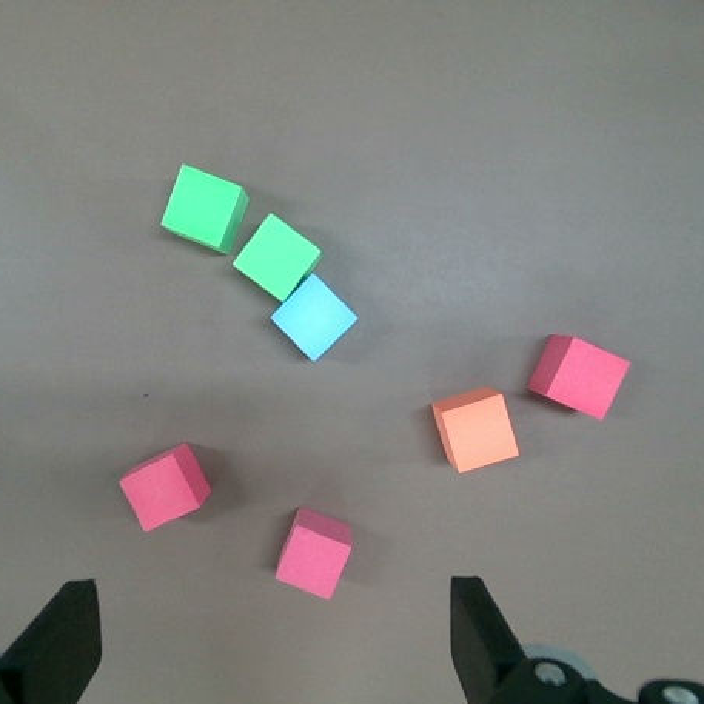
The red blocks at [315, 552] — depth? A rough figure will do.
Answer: 23in
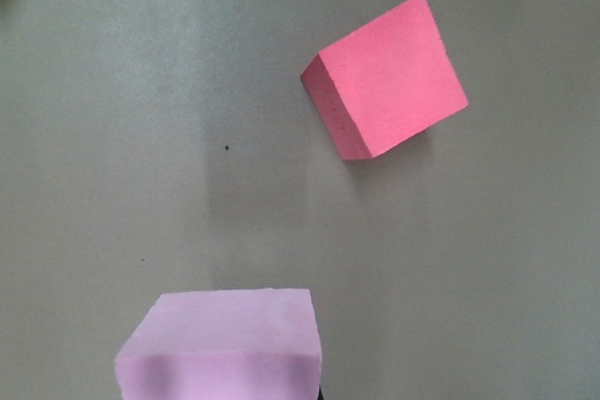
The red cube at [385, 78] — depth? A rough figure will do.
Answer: 8in
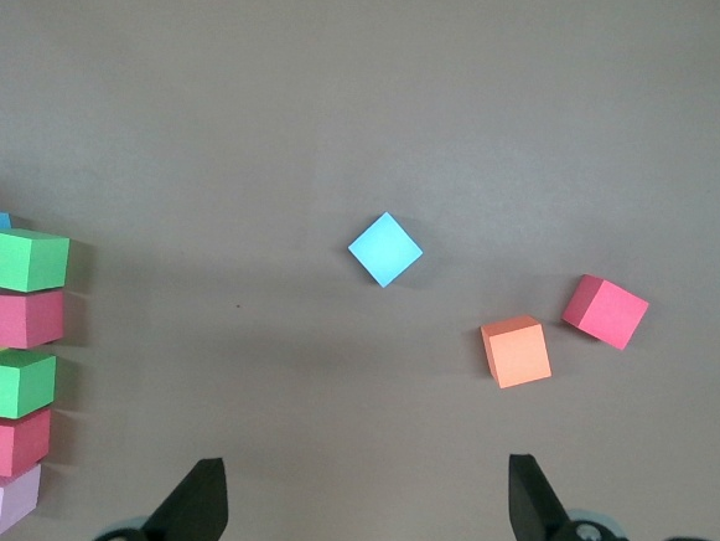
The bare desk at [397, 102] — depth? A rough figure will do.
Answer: 22in
